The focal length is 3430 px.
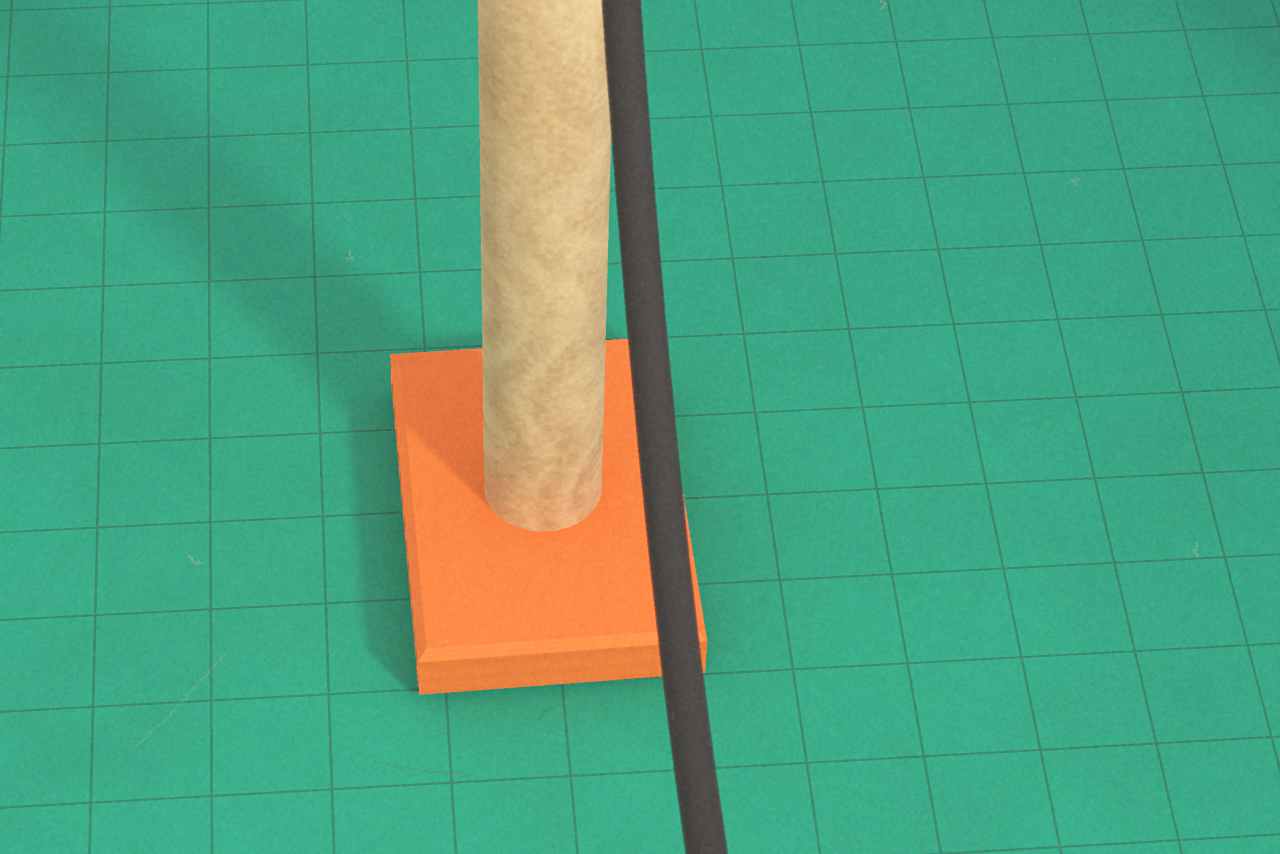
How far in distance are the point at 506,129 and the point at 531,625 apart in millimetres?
119

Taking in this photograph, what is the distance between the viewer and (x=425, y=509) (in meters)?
0.74

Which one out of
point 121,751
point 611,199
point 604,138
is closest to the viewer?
point 604,138

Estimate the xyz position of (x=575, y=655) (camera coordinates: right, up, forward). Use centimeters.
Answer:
(-1.4, -4.8, 72.1)

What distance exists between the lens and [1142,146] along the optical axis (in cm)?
84.6

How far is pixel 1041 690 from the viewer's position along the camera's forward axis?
28.82 inches

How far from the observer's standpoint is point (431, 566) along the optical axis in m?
0.73

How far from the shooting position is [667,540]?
484 mm

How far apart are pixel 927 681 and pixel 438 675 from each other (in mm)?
105

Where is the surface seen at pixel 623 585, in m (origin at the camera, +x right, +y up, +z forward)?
(-0.004, -0.034, 0.729)

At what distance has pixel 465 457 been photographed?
0.75 metres

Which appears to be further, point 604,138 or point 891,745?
point 891,745

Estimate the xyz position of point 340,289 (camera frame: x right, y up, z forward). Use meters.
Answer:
(-0.070, 0.032, 0.806)

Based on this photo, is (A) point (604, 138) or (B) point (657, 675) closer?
(A) point (604, 138)

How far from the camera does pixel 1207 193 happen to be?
0.83 metres

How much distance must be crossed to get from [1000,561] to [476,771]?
12.8 centimetres

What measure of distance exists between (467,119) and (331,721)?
7.36 inches

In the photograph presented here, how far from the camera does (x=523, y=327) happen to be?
0.69m

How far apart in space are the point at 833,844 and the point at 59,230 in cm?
24.9

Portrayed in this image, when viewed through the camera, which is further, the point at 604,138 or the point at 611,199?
the point at 611,199

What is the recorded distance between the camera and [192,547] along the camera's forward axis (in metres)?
0.75

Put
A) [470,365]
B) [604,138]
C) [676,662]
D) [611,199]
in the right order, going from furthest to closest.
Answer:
[611,199] > [470,365] > [604,138] > [676,662]

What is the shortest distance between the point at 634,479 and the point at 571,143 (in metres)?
0.12
